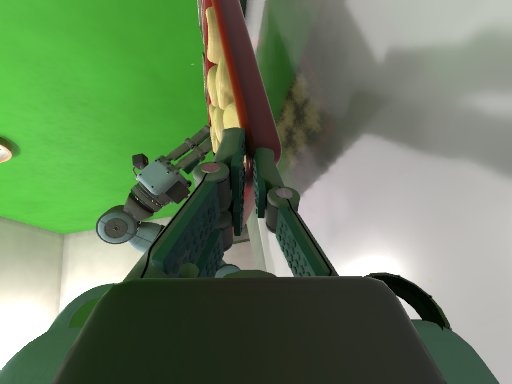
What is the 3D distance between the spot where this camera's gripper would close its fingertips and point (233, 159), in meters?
0.034

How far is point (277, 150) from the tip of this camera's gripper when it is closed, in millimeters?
33

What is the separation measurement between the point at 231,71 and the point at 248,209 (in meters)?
0.149

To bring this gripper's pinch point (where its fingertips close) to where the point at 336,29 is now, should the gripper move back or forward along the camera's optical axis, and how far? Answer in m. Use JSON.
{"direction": "forward", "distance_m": 0.038}

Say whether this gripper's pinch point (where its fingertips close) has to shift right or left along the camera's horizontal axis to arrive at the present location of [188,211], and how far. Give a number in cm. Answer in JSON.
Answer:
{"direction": "left", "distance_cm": 1.7}

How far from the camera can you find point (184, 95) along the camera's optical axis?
3.836 feet

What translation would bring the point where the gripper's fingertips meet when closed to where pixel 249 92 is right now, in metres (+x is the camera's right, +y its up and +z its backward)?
(-0.001, 0.062, -0.030)

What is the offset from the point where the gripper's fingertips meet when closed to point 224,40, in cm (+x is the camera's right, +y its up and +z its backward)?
(-1.9, 10.2, -3.1)

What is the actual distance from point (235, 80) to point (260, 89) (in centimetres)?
2.5

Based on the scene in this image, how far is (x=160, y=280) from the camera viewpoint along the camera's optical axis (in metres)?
0.023

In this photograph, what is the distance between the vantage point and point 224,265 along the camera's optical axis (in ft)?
1.507

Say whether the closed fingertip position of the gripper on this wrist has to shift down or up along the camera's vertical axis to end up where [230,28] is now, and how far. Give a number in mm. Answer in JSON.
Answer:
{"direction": "up", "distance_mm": 126}

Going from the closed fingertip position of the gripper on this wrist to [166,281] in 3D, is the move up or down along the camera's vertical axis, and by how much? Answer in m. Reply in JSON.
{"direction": "down", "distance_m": 0.021}

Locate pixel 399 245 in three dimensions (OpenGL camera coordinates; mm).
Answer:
(95, -35, -144)

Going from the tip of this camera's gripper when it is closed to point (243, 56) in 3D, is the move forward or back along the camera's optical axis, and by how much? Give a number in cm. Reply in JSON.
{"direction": "forward", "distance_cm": 4.4}

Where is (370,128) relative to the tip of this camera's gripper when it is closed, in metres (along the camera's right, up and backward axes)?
(0.084, 0.033, -0.020)

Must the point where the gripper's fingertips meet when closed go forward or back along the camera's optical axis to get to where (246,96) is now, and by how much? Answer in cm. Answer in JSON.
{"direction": "forward", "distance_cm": 2.7}

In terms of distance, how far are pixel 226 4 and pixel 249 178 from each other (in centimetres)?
16.9

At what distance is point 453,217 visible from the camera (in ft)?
0.360

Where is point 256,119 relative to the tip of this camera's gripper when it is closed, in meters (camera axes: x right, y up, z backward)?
(0.005, 0.040, -0.022)
